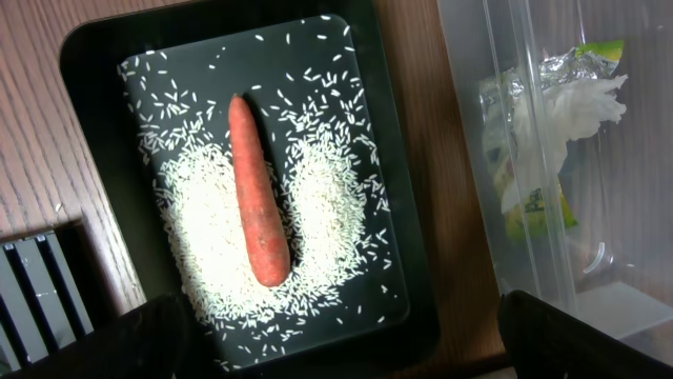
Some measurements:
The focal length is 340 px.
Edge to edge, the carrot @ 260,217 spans 24 mm.
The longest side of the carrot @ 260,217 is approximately 137 mm.
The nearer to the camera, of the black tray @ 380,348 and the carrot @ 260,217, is the carrot.
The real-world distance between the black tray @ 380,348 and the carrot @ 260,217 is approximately 146 mm.
